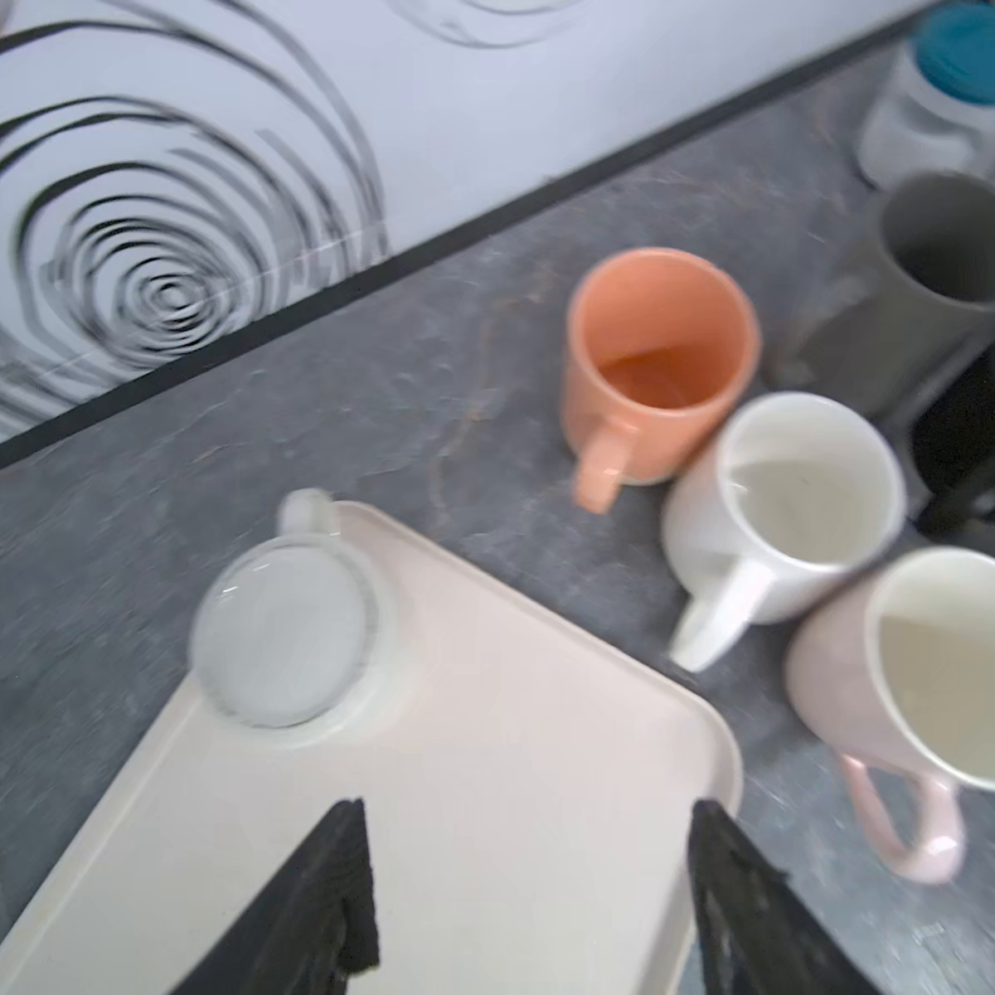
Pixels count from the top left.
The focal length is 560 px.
If the orange cup and the mug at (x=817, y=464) exchange spots in this image, where does the orange cup sit relative to the mug, left or right? right
To keep a tool well away from the mug, on which side of the orange cup should it wait, right or left in the image? left
